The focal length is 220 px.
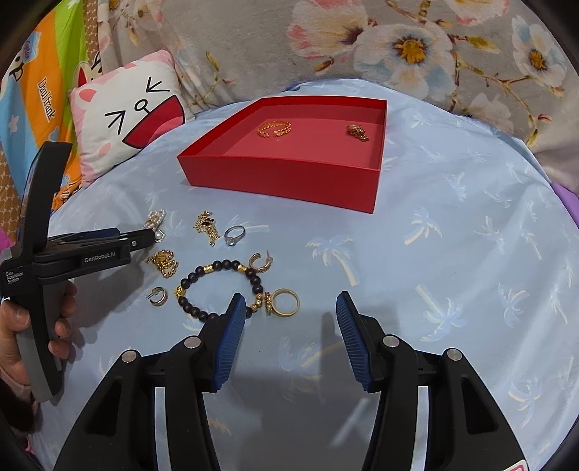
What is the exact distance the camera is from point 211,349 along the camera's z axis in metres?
0.074

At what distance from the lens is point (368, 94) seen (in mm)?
361

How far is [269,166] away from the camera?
0.679 feet

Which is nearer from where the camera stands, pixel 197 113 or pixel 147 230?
pixel 147 230

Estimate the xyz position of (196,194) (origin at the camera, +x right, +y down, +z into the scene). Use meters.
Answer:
(-0.119, -0.062, 0.262)

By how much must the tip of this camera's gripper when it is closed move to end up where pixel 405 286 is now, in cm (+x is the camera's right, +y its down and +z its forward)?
(8.4, -0.5, 1.9)

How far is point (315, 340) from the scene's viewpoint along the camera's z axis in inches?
5.15

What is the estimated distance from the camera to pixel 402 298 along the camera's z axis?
142 millimetres

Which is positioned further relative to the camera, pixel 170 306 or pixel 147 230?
pixel 147 230

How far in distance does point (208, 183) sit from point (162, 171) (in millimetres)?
155

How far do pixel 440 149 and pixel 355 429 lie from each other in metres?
0.367

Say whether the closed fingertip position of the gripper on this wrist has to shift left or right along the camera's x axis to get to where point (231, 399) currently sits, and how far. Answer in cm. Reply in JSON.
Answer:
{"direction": "left", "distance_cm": 3.6}

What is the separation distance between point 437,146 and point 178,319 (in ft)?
1.314

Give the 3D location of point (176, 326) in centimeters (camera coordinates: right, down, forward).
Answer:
(-8.5, 6.2, 14.3)

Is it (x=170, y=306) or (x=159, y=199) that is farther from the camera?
(x=159, y=199)

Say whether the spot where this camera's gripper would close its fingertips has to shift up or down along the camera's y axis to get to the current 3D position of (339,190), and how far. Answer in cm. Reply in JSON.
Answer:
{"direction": "up", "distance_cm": 8.5}

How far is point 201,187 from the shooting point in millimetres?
274

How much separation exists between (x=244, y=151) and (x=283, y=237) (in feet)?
0.644

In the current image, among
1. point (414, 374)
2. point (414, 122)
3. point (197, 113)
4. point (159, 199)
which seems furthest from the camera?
point (197, 113)

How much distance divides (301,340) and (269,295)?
4.0cm

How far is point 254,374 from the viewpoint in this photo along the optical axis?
0.119m

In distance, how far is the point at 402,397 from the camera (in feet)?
0.159

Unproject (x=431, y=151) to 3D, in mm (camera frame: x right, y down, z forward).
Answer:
(215, -140, 272)

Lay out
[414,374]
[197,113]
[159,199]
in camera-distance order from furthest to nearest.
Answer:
[197,113] > [159,199] > [414,374]

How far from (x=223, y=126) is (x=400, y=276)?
0.322 metres

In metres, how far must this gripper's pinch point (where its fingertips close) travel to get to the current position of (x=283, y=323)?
0.021

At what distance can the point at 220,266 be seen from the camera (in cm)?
17.5
